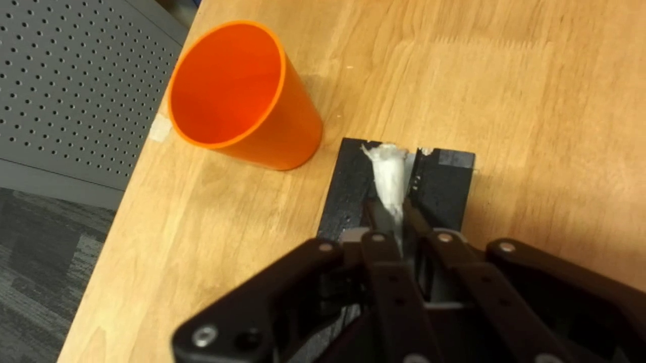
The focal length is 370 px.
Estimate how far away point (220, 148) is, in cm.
19.3
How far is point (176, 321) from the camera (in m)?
0.276
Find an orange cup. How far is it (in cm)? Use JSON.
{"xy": [243, 111], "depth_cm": 26.8}
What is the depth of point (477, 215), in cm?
22.1
